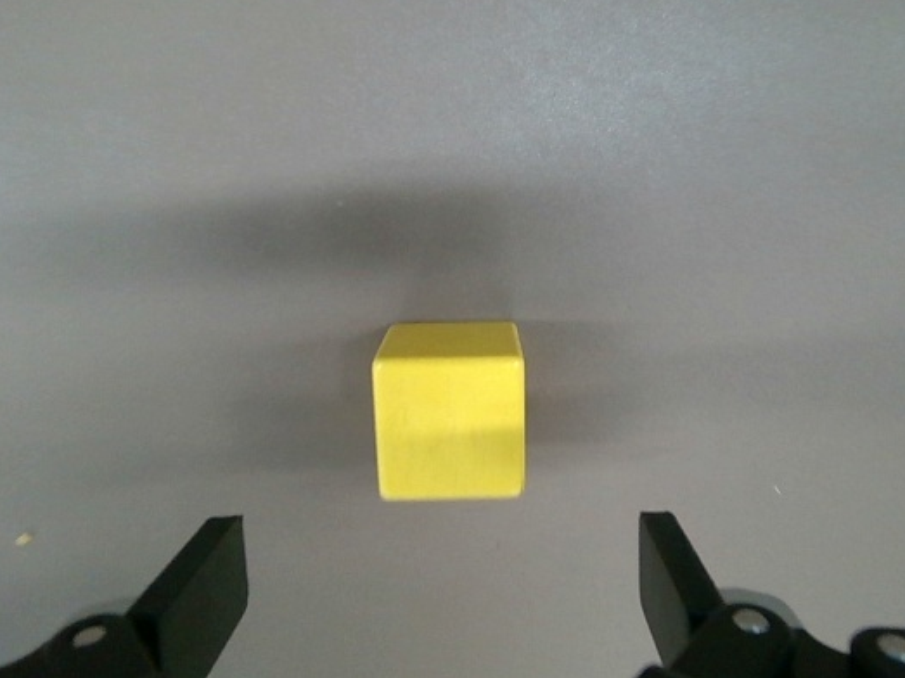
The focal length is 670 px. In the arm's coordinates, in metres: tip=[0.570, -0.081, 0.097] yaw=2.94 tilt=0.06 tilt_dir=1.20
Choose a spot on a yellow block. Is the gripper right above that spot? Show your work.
Yellow block: pixel (445, 379)
Where the gripper would land: (453, 439)
Offset right in the image ≈ -0.002 m
Offset up in the image ≈ 0.020 m
Image right, in the arm's axes = (cos(yaw), sin(yaw)) = (cos(2.94), sin(2.94)) = (-0.980, 0.200)
Image up, in the arm's axes = (-sin(yaw), cos(yaw)) = (-0.200, -0.980)
Move = offset right · image right + offset up · image up = -0.002 · (-0.980, 0.200) + 0.020 · (-0.200, -0.980) = (-0.002, -0.020) m
Target = tip + move = (0.570, -0.081) + (-0.002, -0.020) = (0.568, -0.101) m
Distance to move = √((-0.002)² + (-0.020)²) = 0.02010 m
Lined up (within 0.02 m)? 0.02010 ≥ 0.02, so no
